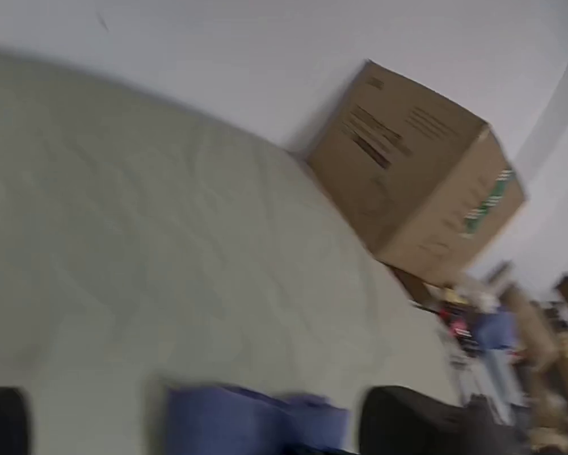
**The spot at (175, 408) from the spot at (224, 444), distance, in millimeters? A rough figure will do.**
55 millimetres.

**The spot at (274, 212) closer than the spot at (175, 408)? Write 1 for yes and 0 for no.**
0

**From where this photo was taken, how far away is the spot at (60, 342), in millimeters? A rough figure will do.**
220 millimetres.

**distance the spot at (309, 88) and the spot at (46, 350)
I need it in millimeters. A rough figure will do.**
1180 millimetres.

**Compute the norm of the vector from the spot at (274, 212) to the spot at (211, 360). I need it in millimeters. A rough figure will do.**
436 millimetres.

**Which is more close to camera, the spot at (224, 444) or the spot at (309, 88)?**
The spot at (224, 444).

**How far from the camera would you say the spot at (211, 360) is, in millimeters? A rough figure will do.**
319 millimetres.

